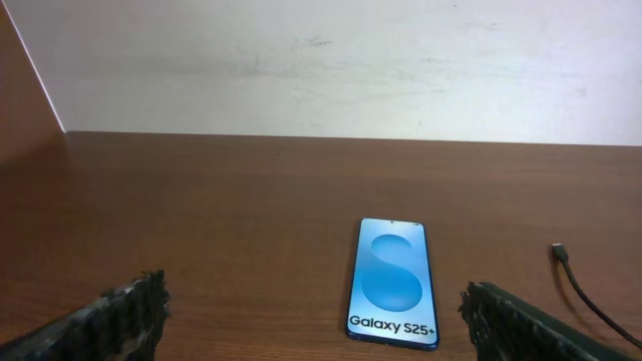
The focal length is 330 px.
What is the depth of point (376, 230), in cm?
37.7
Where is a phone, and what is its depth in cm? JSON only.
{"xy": [391, 309], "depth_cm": 28.5}
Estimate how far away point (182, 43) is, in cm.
56.3
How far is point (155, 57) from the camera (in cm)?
57.9
